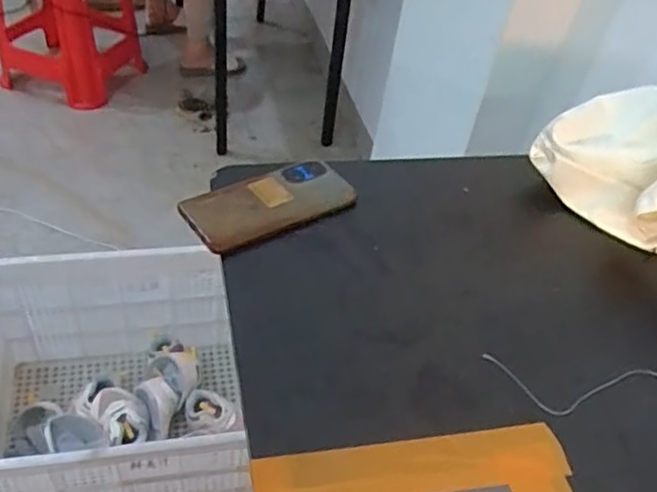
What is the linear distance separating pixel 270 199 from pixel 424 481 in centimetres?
29.9

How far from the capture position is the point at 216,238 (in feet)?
1.844

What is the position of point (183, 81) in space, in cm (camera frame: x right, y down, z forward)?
(-50.6, -57.0, 218.8)

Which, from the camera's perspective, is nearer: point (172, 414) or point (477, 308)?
point (477, 308)

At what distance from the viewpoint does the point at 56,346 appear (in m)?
1.275

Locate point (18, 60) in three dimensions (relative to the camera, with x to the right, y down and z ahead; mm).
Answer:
(-989, -592, 1985)

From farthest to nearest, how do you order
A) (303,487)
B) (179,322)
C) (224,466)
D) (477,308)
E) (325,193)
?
(179,322) → (224,466) → (325,193) → (477,308) → (303,487)

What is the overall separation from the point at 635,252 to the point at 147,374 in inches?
36.23

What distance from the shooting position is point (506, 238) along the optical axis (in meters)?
0.627

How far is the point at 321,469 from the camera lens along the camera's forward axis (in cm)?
41.8

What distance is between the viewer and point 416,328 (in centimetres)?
52.1

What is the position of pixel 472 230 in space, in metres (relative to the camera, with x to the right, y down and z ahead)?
(0.140, -0.014, 0.623)

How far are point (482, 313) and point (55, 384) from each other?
1037 millimetres

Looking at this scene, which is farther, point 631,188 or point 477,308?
point 631,188

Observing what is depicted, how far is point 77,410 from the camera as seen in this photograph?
1180mm

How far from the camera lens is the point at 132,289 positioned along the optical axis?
1.198 metres

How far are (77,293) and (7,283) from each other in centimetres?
12.4

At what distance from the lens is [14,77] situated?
206.9 centimetres

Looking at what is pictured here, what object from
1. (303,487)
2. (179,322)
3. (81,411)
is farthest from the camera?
(179,322)

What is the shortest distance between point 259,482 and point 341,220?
0.936 feet

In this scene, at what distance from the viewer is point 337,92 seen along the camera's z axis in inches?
81.81

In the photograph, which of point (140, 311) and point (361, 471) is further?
point (140, 311)

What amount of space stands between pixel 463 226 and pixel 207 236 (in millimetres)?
249
